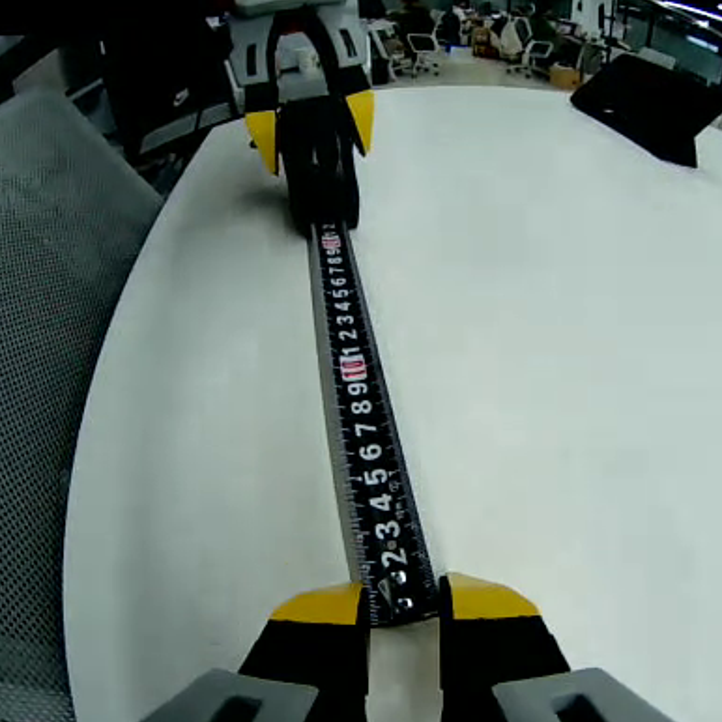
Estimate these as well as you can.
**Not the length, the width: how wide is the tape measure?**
~1 inch

